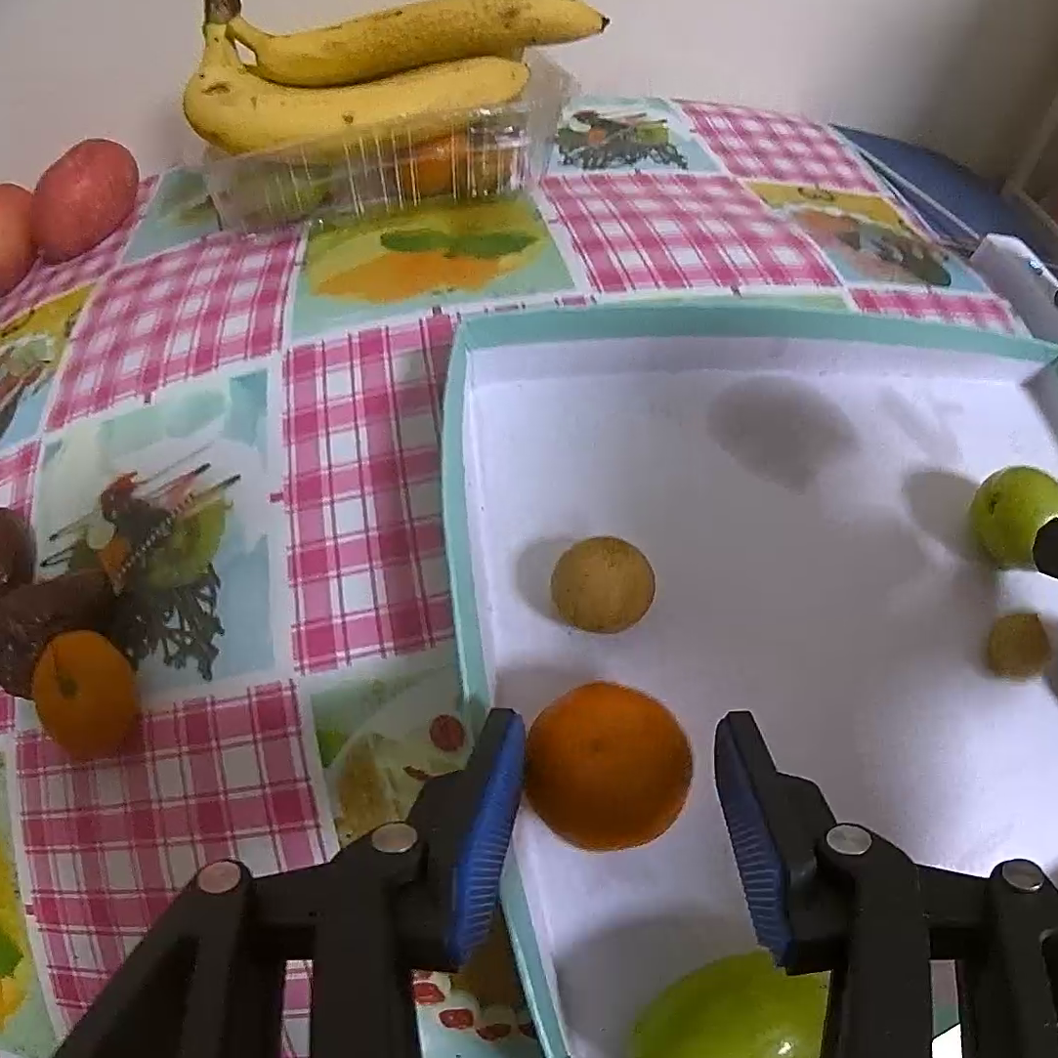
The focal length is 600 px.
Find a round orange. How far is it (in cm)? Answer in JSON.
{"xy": [608, 761], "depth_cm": 11.1}
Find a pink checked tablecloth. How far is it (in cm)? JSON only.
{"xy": [350, 424], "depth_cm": 18.5}
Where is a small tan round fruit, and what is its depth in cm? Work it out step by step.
Position in the image: (604, 595)
Edges: (550, 585), (655, 585)
Apparent size = 655 - 550 = 105 px
Real size ≈ 2.7 cm
Distance = focal length · real size / apparent size = 600 · 2.7 / 105 = 15.4 cm
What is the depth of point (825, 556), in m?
0.186
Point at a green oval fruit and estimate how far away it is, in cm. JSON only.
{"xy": [726, 1028], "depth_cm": 9.9}
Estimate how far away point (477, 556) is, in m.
0.159
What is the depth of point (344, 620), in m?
0.160
